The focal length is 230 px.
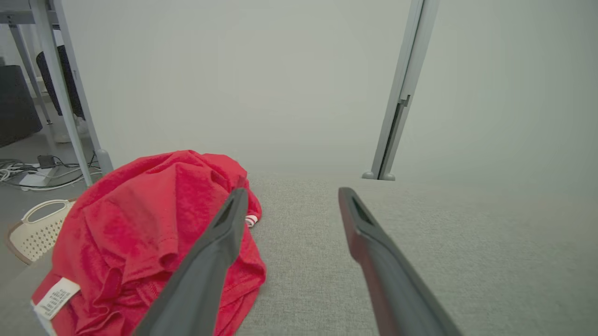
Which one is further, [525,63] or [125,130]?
[125,130]

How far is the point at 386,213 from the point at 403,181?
1.756 feet

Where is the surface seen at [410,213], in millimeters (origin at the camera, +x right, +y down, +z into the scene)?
(174, 54, 358)

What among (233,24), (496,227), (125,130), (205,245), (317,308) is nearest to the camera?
(205,245)

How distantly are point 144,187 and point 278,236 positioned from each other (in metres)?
0.156

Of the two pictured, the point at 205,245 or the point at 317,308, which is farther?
the point at 317,308

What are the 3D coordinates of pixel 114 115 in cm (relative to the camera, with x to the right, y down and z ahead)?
(-63.0, -21.5, 76.0)

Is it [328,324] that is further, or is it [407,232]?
[407,232]

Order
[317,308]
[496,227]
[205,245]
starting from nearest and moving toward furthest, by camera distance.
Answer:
[205,245], [317,308], [496,227]

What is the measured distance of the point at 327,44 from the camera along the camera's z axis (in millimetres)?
639

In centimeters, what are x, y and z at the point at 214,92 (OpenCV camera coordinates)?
(-26.6, -26.9, 71.3)

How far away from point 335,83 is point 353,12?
0.183 meters

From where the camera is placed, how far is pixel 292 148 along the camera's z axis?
79.0cm

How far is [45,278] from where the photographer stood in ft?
0.680

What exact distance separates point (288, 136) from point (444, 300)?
0.632 m

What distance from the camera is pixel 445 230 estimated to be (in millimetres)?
320

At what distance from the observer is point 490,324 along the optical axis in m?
0.204

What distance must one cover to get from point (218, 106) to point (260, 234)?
1.877 feet

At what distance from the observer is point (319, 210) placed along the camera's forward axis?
35.0 centimetres

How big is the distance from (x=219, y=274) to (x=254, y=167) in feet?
2.489

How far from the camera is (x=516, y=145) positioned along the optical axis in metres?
0.738

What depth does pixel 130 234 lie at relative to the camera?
0.695 ft

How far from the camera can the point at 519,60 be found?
62.5 cm
